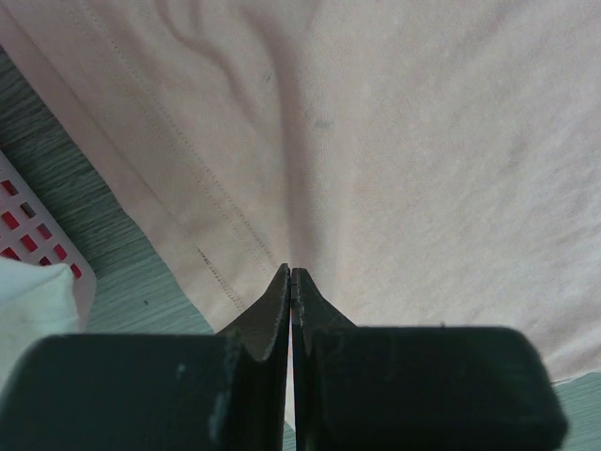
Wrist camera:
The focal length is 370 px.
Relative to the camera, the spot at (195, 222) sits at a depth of 17.5 cm.
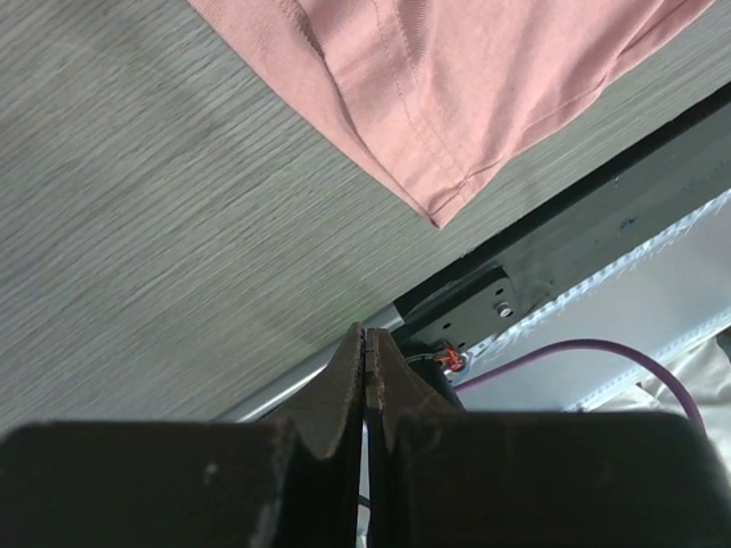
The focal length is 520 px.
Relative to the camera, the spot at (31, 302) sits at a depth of 19.8 cm.
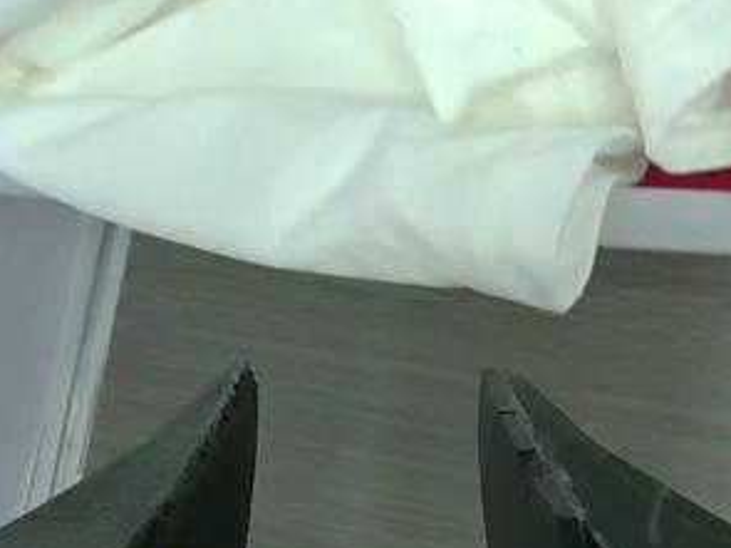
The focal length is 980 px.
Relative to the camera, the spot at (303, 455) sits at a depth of 34.9 cm.
